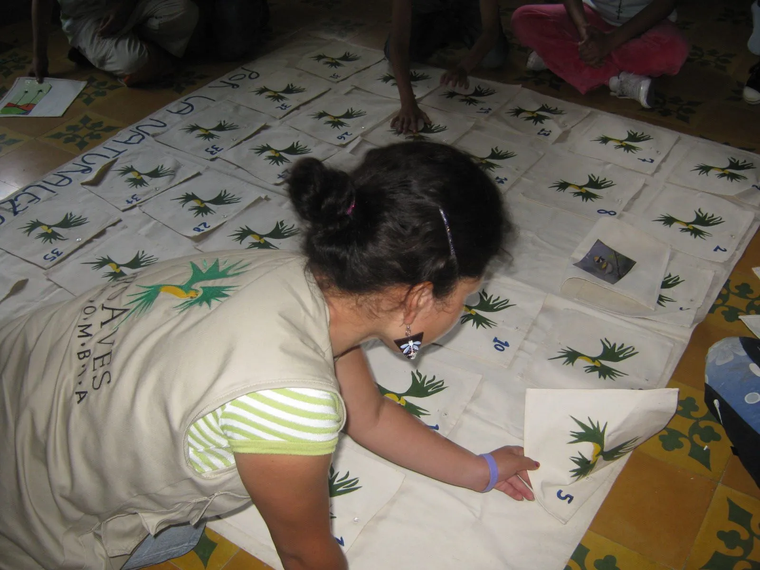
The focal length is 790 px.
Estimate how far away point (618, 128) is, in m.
2.238
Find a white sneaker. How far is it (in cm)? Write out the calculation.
Pixel: (632, 87)
Edges: (610, 79), (650, 94)
Apparent size = √((650 − 610)² + (94 − 79)²) = 43 px
Physical size ≈ 13.0 cm
Distance from the camera = focal length × physical size / apparent size = 790 × 13.0 / 43 = 238.8 cm
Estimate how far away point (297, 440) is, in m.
0.935
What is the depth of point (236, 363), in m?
0.937
